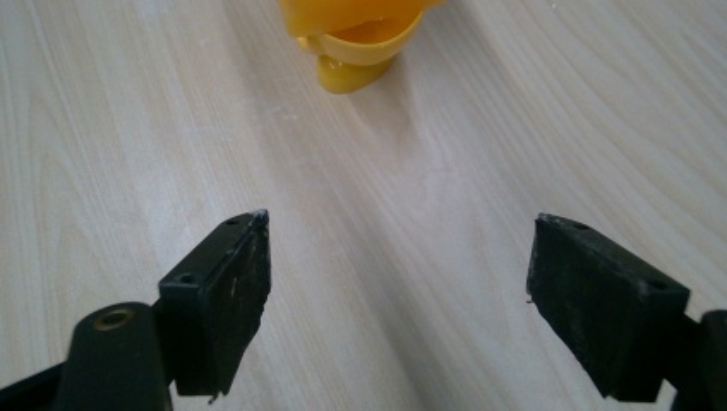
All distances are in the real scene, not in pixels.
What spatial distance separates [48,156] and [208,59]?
101 mm

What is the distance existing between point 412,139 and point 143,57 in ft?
0.547

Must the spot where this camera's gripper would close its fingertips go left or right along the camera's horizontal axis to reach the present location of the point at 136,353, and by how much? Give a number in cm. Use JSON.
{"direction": "left", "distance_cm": 4.3}

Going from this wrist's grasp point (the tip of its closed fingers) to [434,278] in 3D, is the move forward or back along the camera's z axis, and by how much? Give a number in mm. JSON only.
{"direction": "forward", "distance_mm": 65}

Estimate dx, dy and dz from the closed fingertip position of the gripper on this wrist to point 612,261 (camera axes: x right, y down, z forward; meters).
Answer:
(0.040, 0.004, -0.041)

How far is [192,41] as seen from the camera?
0.727ft

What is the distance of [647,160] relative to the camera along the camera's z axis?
195 millimetres

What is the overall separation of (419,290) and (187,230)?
118 millimetres

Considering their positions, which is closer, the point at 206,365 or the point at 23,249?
the point at 206,365

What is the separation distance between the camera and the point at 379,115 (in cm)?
20.3

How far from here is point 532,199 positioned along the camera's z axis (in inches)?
7.42

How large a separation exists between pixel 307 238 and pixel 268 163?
46mm

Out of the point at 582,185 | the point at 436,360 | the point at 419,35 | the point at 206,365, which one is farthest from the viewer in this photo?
the point at 419,35

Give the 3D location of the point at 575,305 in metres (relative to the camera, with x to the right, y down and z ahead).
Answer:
(0.047, 0.022, 0.081)

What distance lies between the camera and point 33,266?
18.2cm

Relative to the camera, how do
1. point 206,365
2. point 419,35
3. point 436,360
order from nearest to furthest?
point 206,365
point 436,360
point 419,35

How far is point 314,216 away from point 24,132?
17.0 cm

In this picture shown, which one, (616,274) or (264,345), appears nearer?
(616,274)

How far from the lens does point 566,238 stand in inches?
3.31

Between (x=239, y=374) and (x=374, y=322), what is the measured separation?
0.065 m

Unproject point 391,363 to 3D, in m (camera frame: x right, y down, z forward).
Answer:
(0.013, 0.071, 0.166)

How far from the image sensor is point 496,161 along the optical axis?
0.195m

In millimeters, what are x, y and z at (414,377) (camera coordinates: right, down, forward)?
(23, 77, 165)

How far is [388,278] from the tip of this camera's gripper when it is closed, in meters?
0.071

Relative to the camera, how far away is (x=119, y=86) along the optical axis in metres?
0.214

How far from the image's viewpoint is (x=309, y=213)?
0.616ft

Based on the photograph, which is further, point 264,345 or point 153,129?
point 153,129
